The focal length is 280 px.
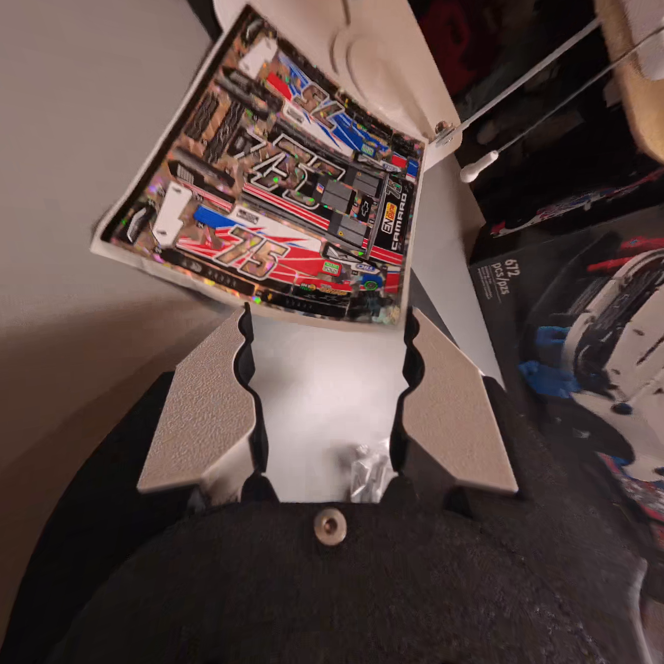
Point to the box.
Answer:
(574, 323)

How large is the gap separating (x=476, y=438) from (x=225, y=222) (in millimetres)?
164

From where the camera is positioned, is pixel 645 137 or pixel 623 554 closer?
pixel 645 137

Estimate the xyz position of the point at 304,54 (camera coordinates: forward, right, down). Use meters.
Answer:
(0.205, -0.020, -0.203)

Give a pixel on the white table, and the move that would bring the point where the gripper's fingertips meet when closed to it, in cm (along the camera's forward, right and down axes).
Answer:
(54, 144), offset (-2.4, -12.8, -7.2)

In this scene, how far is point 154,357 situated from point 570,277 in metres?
0.31

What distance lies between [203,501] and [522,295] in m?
0.30

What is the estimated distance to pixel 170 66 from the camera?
0.16 m

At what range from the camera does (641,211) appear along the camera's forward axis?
0.632ft

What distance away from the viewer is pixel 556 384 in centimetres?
27.3

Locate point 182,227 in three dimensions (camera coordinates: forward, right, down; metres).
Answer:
(0.153, -0.082, -0.057)

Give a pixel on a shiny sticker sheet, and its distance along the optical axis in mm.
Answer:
(287, 201), 184 mm

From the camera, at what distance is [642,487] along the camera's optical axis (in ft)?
0.82

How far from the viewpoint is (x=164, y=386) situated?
8.4cm

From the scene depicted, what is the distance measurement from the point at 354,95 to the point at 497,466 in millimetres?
274

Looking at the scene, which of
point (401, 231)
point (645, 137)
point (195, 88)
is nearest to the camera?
point (645, 137)

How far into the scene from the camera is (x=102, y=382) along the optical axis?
0.426 feet

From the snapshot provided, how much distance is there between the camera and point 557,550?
5.0 cm

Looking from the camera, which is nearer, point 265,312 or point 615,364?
point 265,312

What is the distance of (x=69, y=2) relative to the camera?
13.7 cm
